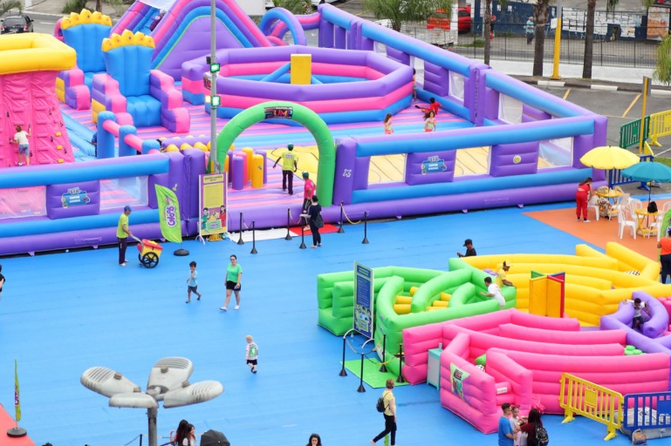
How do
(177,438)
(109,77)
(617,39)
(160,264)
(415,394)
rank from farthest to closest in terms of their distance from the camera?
(617,39), (109,77), (160,264), (415,394), (177,438)

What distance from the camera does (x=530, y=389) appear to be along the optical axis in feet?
104

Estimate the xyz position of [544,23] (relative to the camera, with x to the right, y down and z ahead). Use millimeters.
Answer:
(7359, -7099, 61151)

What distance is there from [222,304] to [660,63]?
21895 millimetres

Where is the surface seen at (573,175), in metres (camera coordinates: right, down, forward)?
(6.37, -1.28, 46.50)

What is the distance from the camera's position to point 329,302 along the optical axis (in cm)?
3652

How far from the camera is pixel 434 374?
33610 mm

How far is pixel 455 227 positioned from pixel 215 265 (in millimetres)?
7014

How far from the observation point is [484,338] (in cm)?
3333

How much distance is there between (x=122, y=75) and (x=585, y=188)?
52.1 ft

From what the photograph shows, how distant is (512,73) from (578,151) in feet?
55.6

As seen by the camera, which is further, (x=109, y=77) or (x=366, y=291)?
(x=109, y=77)

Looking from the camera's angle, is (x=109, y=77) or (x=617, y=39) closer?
(x=109, y=77)

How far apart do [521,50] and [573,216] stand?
79.9ft

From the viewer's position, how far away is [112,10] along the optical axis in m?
78.8

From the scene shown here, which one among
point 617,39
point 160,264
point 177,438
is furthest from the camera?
point 617,39

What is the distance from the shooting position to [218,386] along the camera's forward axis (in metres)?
20.9

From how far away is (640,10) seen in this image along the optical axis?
76083mm

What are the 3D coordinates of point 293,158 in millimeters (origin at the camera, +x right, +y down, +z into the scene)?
(-1100, -1708, 44860)

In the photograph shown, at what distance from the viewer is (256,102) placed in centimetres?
5297

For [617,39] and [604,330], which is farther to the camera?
[617,39]

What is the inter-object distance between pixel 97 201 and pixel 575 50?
105ft

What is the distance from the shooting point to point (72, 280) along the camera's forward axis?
39275mm
